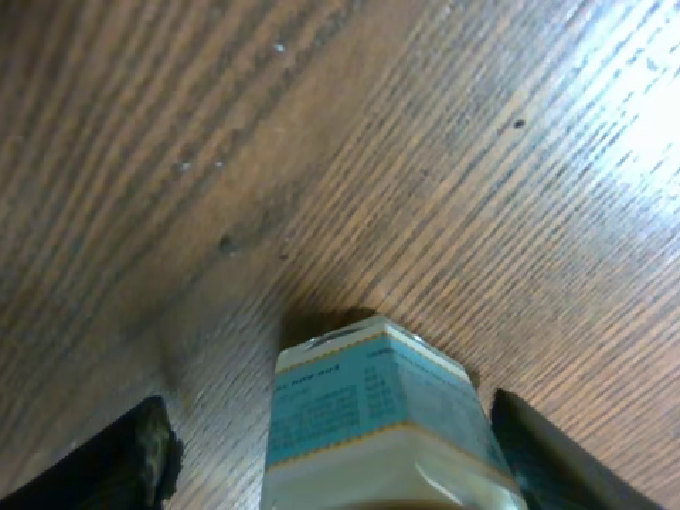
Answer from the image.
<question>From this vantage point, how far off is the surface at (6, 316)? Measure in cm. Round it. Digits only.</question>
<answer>9</answer>
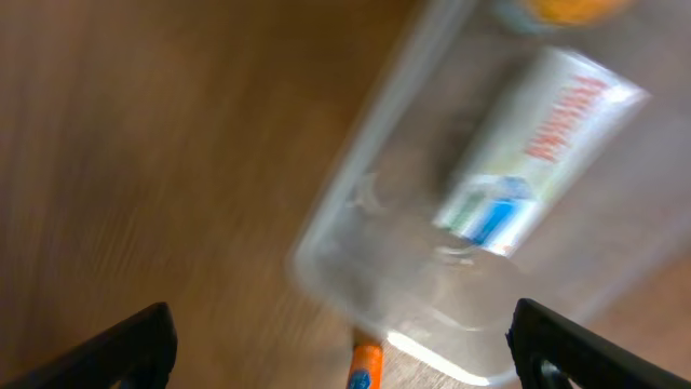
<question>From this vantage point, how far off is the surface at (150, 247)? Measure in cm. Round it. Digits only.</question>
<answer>32</answer>
